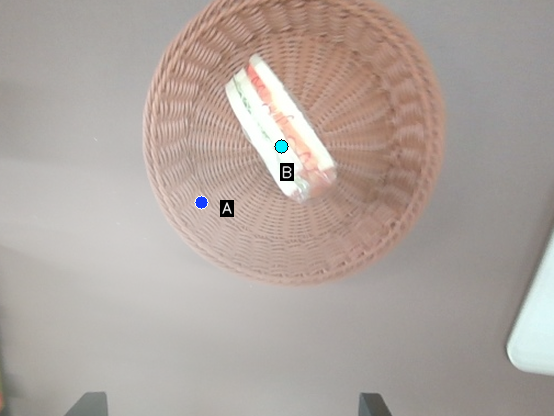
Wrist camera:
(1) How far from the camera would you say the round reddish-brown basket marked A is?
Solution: Approximately 48.2cm
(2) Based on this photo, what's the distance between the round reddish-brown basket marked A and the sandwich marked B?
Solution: Approximately 14.6cm
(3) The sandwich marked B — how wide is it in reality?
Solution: Approximately 5.2cm
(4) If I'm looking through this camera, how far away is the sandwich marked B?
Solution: Approximately 37.0cm
